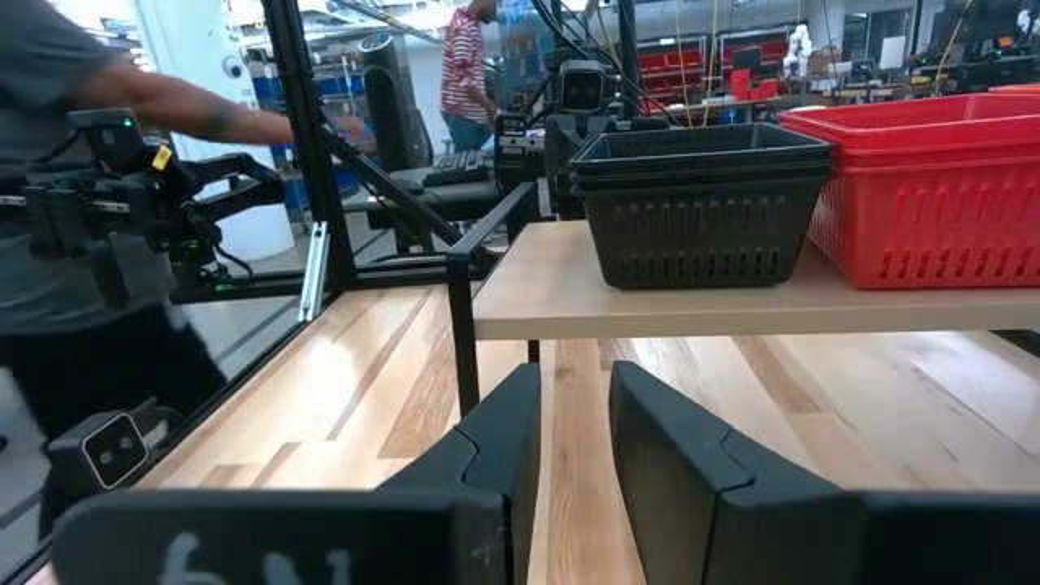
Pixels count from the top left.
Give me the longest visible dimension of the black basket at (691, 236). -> 96 mm
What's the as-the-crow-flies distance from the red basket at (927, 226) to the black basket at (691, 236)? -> 97 mm
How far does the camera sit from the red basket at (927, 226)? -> 223 mm
